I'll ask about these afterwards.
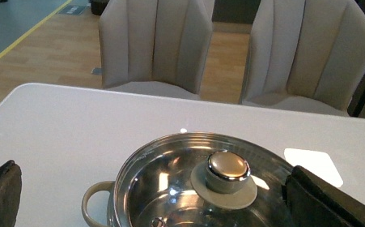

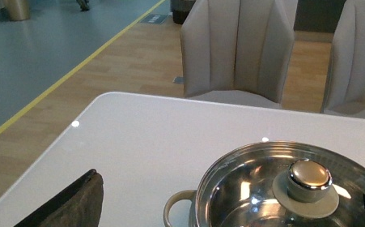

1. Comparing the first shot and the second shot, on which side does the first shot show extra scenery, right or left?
right
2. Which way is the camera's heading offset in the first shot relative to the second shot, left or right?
right
